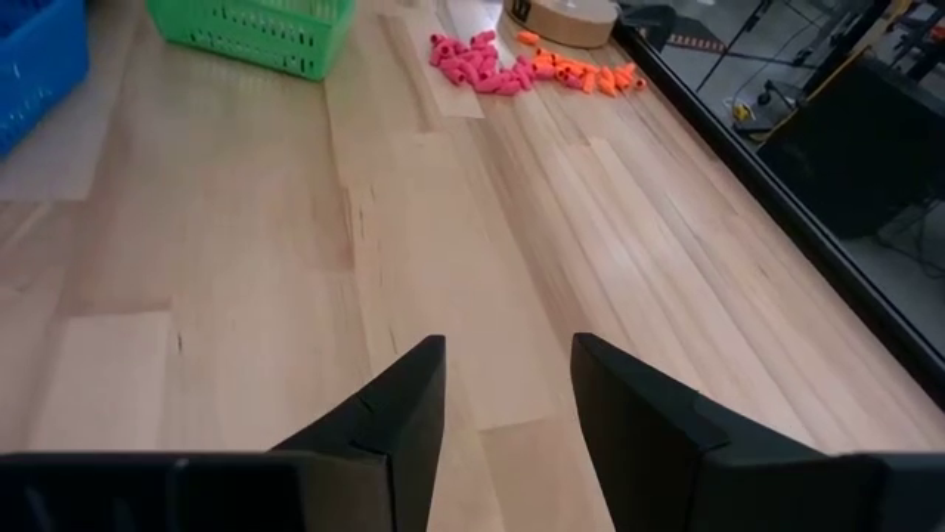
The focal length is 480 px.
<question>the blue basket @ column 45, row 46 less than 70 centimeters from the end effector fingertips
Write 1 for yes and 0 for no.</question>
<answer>1</answer>
